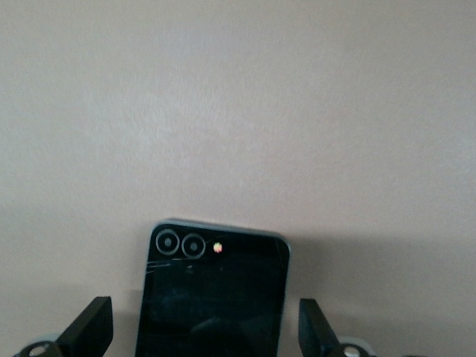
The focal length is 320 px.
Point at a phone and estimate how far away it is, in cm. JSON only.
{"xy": [215, 287], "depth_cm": 16.4}
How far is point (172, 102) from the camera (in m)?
0.175
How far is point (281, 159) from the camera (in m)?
0.171
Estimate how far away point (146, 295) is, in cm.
16.6
